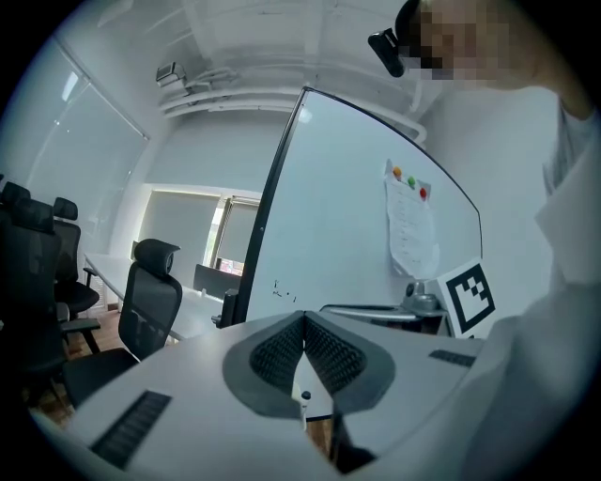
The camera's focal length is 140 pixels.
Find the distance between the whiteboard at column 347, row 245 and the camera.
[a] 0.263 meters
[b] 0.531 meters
[a] 0.263 meters
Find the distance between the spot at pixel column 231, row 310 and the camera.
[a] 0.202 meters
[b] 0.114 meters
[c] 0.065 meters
[a] 0.202 meters
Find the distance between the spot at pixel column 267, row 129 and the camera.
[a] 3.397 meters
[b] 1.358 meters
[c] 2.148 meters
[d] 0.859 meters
[b] 1.358 meters
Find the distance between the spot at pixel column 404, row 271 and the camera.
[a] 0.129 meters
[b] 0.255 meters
[b] 0.255 meters
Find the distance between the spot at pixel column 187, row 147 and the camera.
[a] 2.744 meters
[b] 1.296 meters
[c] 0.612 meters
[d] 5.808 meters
[b] 1.296 meters
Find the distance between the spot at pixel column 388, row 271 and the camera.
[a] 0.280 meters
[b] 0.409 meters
[a] 0.280 meters
